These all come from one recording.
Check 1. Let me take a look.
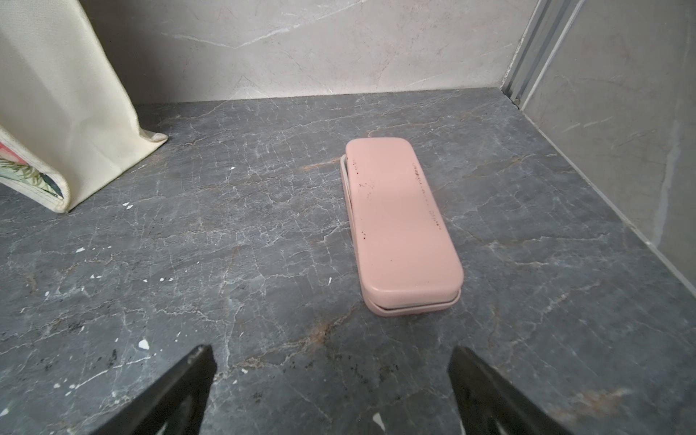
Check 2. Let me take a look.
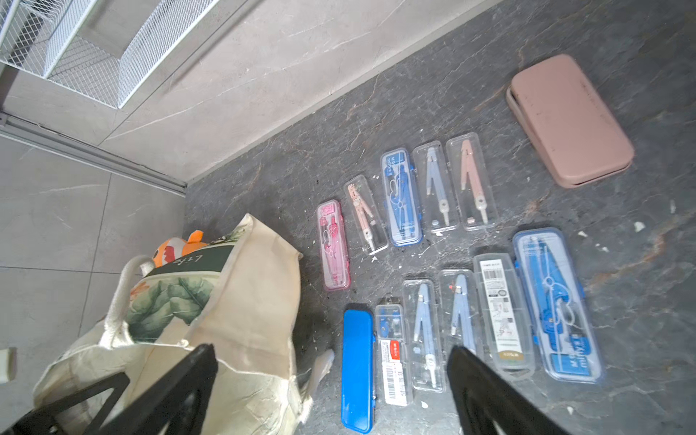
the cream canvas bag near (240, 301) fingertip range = 25.9 cm
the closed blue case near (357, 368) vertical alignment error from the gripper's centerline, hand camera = down by 28.0 cm
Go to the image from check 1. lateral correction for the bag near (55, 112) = left by 27.7 cm
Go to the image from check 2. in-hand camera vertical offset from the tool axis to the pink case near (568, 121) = up by 5.1 cm
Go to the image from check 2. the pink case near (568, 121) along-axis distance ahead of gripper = 27.6 cm
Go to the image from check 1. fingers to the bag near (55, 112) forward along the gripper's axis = 19.0 cm
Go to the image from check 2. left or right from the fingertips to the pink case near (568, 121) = right
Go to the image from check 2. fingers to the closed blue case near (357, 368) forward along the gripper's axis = 18.1 cm
